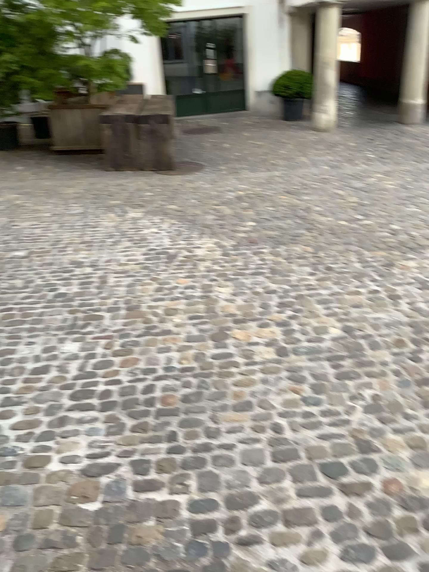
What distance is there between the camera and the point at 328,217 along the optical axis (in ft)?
14.8

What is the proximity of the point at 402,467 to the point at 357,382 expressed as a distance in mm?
533

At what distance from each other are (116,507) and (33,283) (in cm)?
212

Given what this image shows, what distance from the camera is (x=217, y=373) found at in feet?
7.97

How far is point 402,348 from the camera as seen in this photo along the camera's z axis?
8.37 feet

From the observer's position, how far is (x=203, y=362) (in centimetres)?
252

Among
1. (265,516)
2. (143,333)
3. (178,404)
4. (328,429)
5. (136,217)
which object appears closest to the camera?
(265,516)

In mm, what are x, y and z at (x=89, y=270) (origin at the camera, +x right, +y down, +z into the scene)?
(-955, -106, 3617)

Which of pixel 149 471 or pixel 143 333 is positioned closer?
pixel 149 471

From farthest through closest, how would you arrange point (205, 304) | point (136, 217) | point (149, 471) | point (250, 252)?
1. point (136, 217)
2. point (250, 252)
3. point (205, 304)
4. point (149, 471)

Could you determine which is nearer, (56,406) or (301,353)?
(56,406)

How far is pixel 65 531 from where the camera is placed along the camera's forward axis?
5.41 feet

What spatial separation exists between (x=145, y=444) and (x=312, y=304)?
1.48m

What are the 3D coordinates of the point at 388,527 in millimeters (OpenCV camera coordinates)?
(582, 816, 1602)

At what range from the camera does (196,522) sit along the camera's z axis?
5.43 feet

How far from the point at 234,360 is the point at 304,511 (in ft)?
3.15

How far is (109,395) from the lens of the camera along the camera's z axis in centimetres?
229

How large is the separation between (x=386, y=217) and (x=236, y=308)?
88.0 inches

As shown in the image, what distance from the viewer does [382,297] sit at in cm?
309

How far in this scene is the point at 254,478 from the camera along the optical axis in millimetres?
1818

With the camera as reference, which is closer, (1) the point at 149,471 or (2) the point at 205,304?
(1) the point at 149,471

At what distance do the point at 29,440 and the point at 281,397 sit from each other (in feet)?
3.72

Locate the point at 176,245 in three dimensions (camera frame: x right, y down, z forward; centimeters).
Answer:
(-33, -32, 399)
